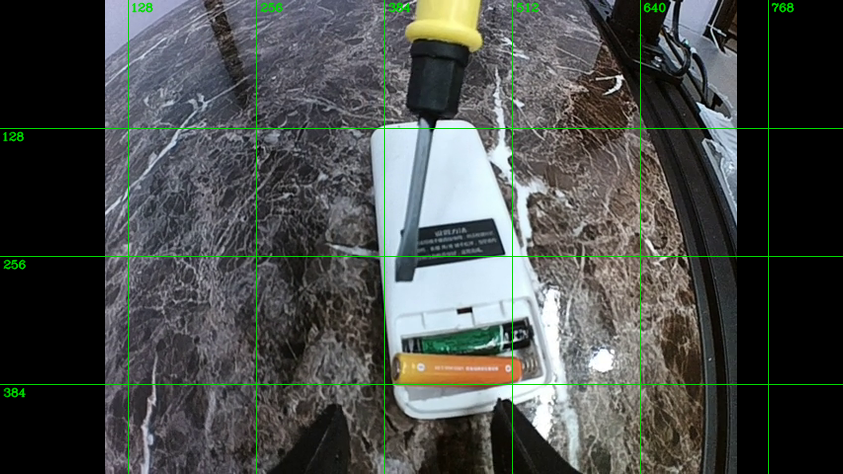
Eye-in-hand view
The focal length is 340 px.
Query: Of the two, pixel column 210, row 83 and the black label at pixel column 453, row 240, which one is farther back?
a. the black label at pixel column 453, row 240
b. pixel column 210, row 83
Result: b
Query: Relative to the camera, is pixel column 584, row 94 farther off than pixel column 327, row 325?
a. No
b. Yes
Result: b
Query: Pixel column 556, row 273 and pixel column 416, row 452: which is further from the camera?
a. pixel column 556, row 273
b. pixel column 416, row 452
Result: a
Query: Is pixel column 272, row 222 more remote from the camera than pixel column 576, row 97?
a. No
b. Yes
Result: a
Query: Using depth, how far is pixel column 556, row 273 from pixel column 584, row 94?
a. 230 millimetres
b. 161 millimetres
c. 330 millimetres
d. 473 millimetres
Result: b
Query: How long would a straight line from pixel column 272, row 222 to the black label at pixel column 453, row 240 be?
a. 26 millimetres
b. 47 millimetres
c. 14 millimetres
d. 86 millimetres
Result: d
